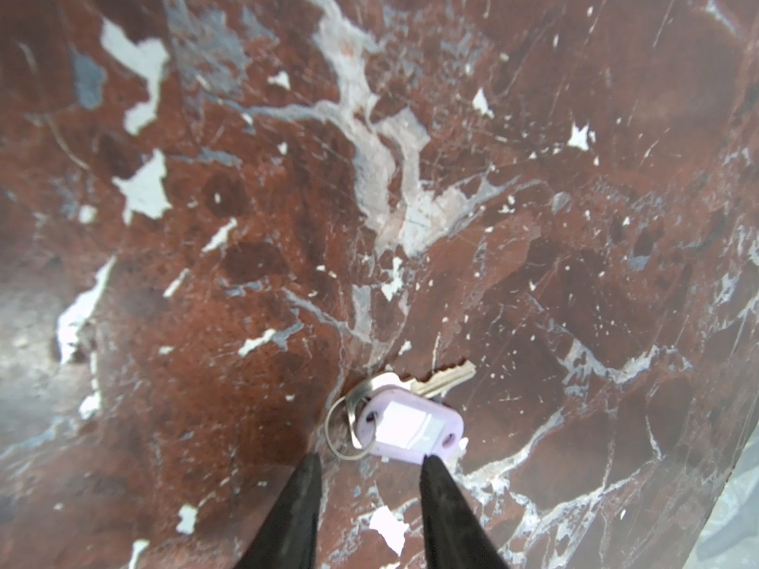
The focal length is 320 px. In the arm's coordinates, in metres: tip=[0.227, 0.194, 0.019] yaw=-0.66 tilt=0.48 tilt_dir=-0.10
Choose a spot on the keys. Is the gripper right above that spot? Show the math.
Keys: at (409, 423)
Where the gripper would land: (348, 442)
Offset right in the image ≈ 0.021 m
Offset up in the image ≈ 0.004 m
Image right, in the arm's axes = (cos(yaw), sin(yaw)) = (cos(-0.66), sin(-0.66)) = (0.790, -0.613)
Image up, in the arm's axes = (-sin(yaw), cos(yaw)) = (0.613, 0.790)
Move = offset right × image right + offset up × image up = 0.021 × (0.790, -0.613) + 0.004 × (0.613, 0.790) = (0.019, -0.010) m
Target = tip + move = (0.227, 0.194) + (0.019, -0.010) = (0.246, 0.184) m
Length of the move = √(0.019² + (-0.010)²) = 0.021 m
Lined up (within 0.02 m)? 0.021 ≥ 0.02, so no
